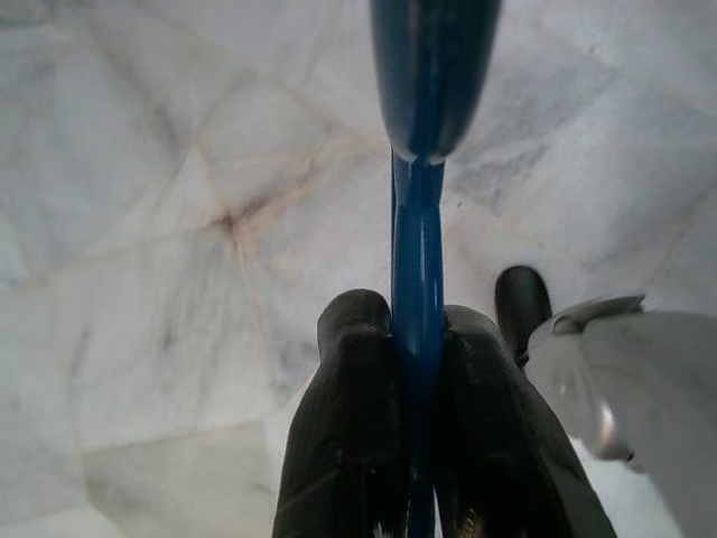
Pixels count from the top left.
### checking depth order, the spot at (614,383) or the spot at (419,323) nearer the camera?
The spot at (419,323)

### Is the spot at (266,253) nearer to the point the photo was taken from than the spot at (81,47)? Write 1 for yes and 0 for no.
1

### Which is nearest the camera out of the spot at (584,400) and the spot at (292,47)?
The spot at (584,400)

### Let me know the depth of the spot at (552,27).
62.0 centimeters

